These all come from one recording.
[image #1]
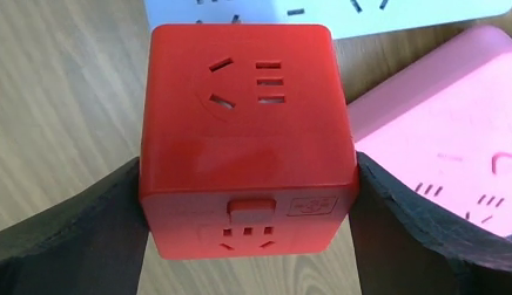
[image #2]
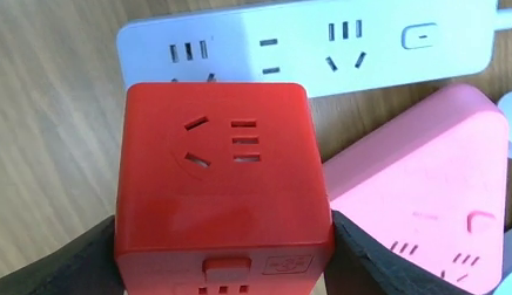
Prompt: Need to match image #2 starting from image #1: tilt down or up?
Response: Up.

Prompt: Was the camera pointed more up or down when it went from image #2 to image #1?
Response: Down.

